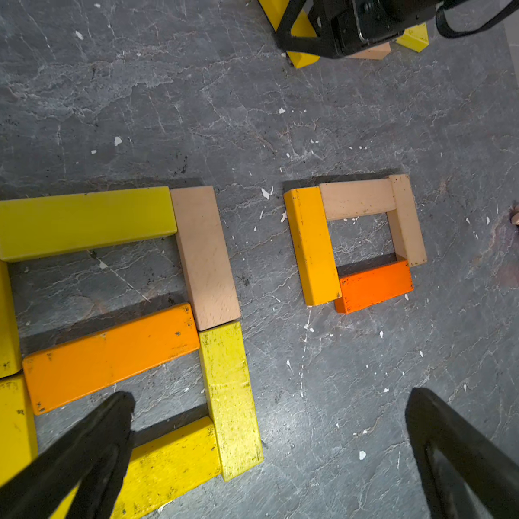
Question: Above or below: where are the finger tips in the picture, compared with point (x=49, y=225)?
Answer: below

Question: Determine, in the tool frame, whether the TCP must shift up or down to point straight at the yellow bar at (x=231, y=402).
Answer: down

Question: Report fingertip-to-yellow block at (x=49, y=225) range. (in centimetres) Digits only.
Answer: 15.0

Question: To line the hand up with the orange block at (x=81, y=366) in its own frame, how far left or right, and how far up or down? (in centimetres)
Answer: left 10.3, then down 3.7

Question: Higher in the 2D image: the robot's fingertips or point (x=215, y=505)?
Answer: the robot's fingertips

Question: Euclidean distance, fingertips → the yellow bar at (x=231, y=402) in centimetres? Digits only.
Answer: 10.8

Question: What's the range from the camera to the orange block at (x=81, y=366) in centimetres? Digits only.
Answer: 15.7

